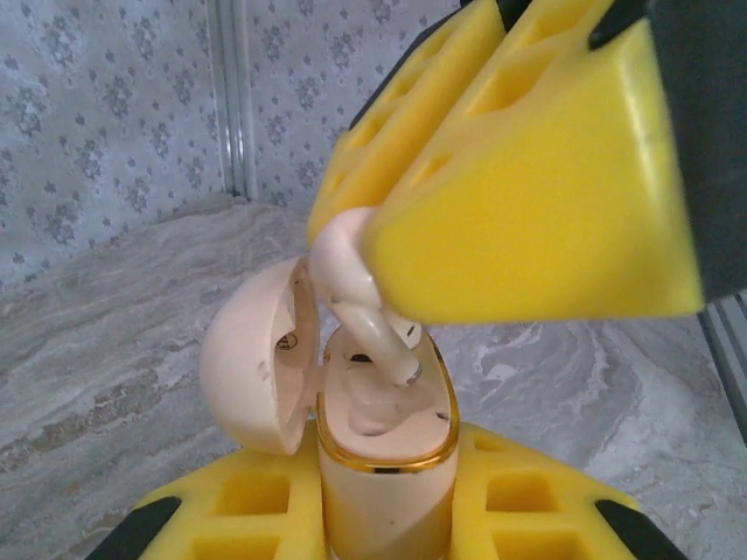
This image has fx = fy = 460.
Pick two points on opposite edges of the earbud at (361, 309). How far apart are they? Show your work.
Physical span ≈ 2.4 cm
Opposite edges: (335, 217), (378, 367)
Span in pixels = √((378 − 335)² + (367 − 217)²) = 156 px
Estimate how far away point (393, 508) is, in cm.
6.2
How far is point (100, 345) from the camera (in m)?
0.416
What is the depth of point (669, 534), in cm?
30.1
